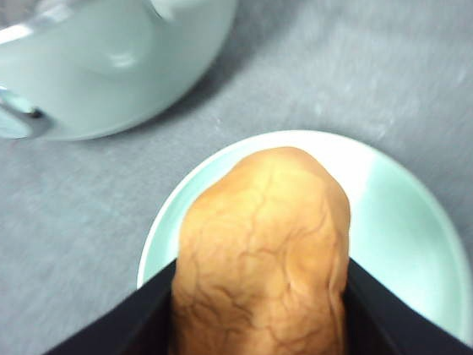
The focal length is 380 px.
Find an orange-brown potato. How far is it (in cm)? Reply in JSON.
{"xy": [262, 274], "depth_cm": 9.2}
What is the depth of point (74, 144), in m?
0.309
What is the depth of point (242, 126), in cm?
29.5
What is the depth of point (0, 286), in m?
0.283
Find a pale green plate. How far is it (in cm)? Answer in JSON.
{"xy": [406, 243], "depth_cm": 25.3}
